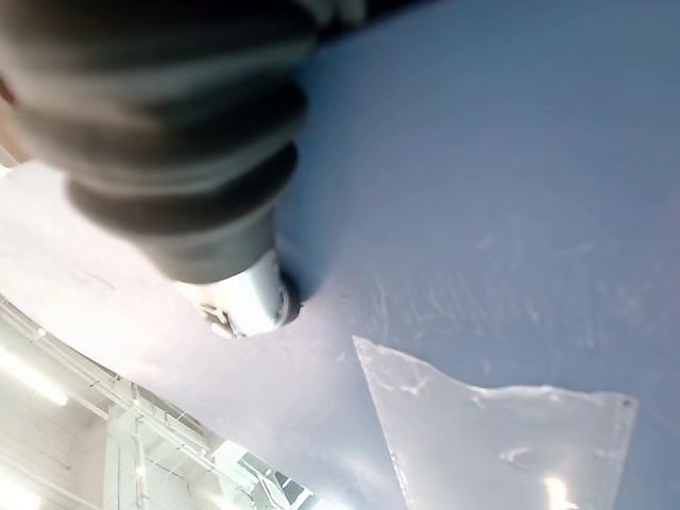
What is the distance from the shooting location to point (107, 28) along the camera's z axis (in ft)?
0.144

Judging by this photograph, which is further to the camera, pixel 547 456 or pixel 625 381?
pixel 547 456

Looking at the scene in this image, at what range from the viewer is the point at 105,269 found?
161 mm

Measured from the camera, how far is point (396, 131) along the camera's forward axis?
0.212 feet

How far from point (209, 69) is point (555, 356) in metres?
0.092

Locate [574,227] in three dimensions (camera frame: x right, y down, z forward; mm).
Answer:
(45, -8, 61)

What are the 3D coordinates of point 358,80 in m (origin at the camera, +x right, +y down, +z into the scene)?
(0.006, -0.035, 0.062)

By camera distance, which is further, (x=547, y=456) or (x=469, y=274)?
(x=547, y=456)

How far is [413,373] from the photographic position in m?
0.105

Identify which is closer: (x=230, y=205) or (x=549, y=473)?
(x=230, y=205)

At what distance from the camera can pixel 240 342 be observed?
0.477 feet

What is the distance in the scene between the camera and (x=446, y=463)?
12.5 cm

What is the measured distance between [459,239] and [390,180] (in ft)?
0.064

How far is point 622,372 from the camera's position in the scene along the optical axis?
74 millimetres

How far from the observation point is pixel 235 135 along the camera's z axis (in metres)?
0.057

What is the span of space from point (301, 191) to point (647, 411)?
96 millimetres

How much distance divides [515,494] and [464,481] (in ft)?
0.056

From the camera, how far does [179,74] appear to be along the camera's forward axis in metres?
0.049

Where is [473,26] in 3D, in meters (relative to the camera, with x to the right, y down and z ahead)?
(0.023, -0.037, 0.050)

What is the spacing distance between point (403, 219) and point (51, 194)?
15.1cm
